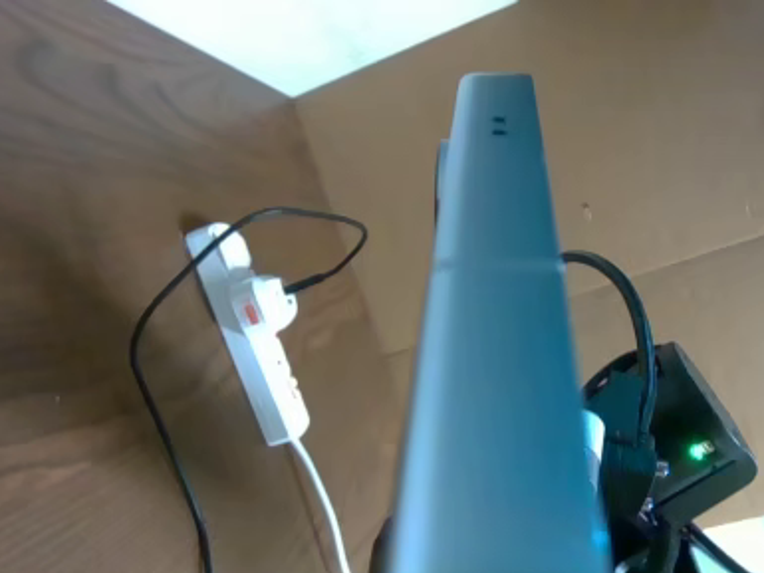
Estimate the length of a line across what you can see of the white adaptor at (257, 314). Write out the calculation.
Physical span ≈ 19.2 cm
Opposite edges: (226, 238), (304, 429)
Span in pixels = √((304 − 226)² + (429 − 238)²) = 206 px
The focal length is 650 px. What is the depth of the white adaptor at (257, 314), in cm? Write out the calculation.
Depth = focal length × physical span ÷ span in pixels = 650 × 19.2 ÷ 206 = 60.6 cm
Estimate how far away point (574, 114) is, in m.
0.896
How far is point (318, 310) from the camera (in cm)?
82.2
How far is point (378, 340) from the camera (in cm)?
102.7
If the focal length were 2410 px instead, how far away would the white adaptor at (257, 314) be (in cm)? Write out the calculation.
Depth = focal length × physical span ÷ span in pixels = 2410 × 19.2 ÷ 206 = 224.6 cm
